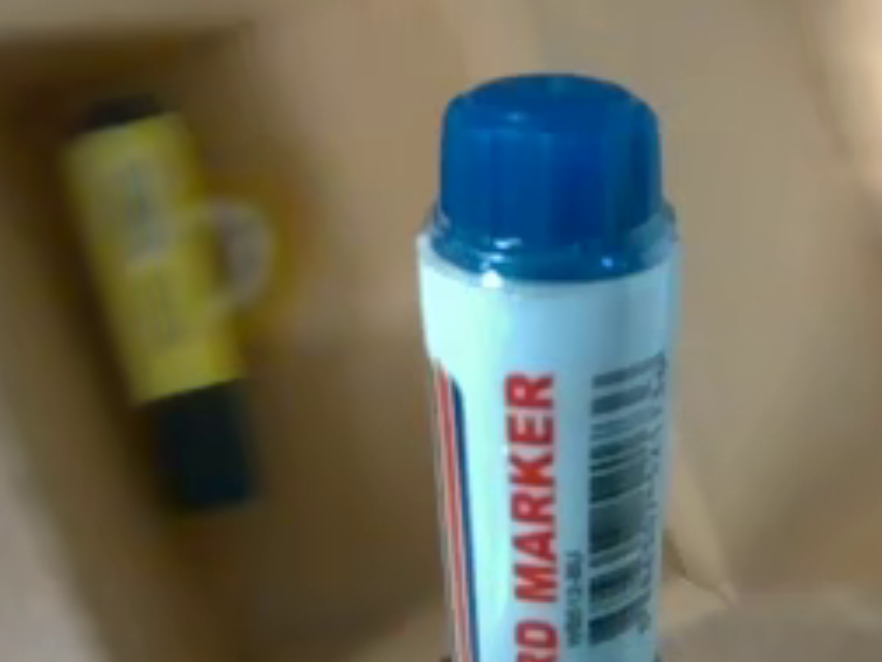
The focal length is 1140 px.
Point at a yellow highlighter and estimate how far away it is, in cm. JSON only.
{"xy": [134, 159], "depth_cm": 30.4}
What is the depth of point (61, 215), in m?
0.311
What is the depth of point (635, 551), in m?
0.073
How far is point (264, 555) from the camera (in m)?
0.343
